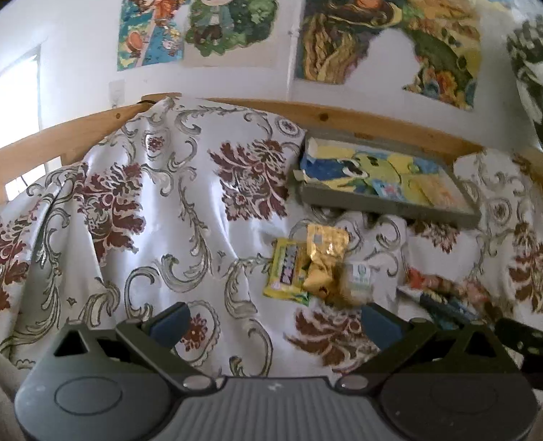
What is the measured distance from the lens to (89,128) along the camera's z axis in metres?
0.421

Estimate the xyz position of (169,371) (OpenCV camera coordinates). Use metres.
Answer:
(-0.028, 0.041, 0.061)

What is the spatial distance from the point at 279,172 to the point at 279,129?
0.414 ft

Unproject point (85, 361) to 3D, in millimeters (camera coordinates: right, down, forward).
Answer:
(-55, 40, 56)

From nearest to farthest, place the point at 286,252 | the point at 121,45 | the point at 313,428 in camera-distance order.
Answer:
the point at 313,428 → the point at 286,252 → the point at 121,45

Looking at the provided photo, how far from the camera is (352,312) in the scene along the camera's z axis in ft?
1.042

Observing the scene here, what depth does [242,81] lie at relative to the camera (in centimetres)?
65.1

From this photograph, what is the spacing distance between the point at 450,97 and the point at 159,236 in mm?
796

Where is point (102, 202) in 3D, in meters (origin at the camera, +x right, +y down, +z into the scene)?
(-0.224, -0.028, 0.304)

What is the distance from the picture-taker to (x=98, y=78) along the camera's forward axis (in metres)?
0.670

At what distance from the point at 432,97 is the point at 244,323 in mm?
739

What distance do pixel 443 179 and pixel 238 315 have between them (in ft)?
1.862

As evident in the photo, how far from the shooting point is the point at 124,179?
1.145 ft

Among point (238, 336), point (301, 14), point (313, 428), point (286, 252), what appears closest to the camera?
point (313, 428)

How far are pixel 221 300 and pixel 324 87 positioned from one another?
0.593 metres

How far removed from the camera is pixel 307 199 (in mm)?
440

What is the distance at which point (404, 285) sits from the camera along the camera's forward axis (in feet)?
1.165

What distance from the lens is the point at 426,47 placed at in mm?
526

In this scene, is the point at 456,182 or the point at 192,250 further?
the point at 456,182

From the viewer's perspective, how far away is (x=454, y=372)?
0.050 metres

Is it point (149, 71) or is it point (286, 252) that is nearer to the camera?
point (286, 252)

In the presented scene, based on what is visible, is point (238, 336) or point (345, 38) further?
point (345, 38)

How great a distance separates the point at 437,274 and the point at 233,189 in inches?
14.06
